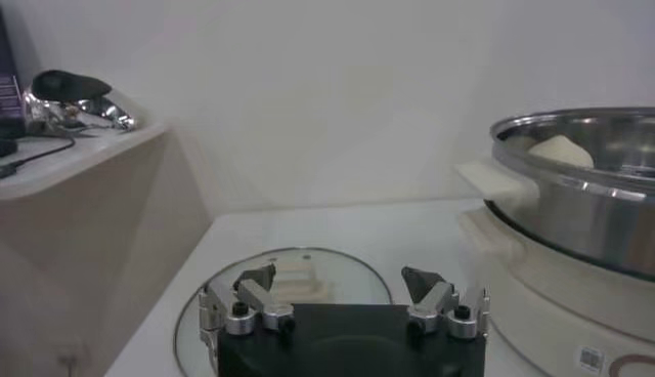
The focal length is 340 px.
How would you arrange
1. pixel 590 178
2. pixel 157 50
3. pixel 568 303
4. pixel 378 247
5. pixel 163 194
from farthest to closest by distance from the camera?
1. pixel 163 194
2. pixel 157 50
3. pixel 378 247
4. pixel 568 303
5. pixel 590 178

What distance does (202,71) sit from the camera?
64.2 cm

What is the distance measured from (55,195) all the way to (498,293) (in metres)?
0.90

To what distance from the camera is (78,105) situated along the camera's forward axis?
59.7 centimetres

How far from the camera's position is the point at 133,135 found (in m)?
0.58

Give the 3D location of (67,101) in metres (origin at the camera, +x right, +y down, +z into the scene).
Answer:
(-0.468, -0.156, 0.594)

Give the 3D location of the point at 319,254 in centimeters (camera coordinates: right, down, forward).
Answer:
(-1.5, 10.7, 55.7)

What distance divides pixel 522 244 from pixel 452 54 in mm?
419

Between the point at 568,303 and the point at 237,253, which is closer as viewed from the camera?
the point at 568,303

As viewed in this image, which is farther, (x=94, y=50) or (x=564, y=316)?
(x=94, y=50)

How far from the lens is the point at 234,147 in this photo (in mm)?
698

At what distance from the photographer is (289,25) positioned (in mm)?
603

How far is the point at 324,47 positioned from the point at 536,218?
470mm

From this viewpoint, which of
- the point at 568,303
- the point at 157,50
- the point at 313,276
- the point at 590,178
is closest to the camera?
the point at 590,178

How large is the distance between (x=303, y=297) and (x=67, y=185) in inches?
25.77

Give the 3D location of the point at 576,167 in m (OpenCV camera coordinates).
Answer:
(0.186, -0.017, 0.251)

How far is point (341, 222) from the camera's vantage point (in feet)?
2.15

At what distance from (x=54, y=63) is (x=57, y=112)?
0.421ft

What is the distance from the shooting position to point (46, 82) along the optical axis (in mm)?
593

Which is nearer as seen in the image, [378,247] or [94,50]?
[378,247]

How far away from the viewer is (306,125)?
67.4 cm

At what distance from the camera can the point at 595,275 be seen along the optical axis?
0.854 feet

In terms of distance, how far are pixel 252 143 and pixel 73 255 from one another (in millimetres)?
552
